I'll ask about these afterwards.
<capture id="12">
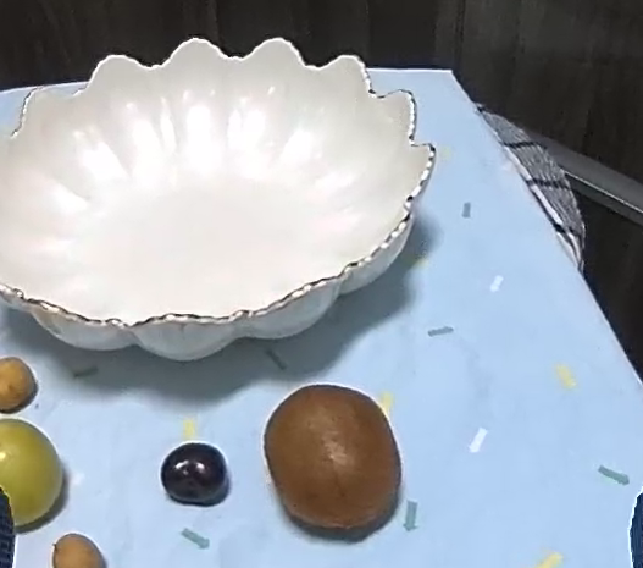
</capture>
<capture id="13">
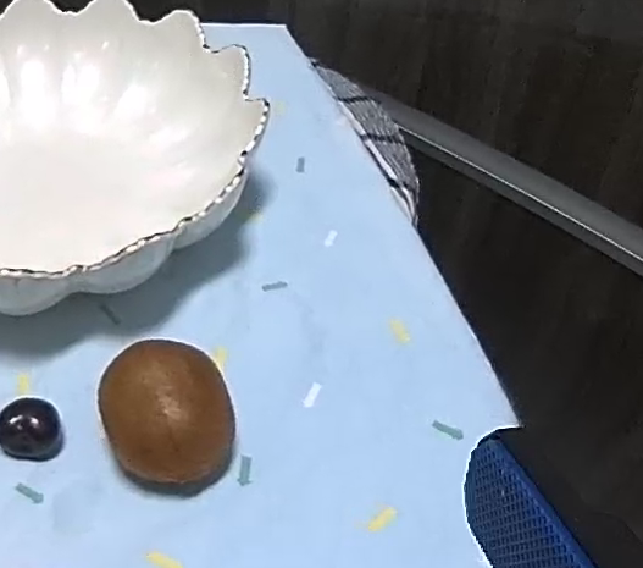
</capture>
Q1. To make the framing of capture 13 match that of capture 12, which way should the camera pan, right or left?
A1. left

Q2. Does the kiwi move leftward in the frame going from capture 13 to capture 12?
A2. no

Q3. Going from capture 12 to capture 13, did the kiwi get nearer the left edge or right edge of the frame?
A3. left edge

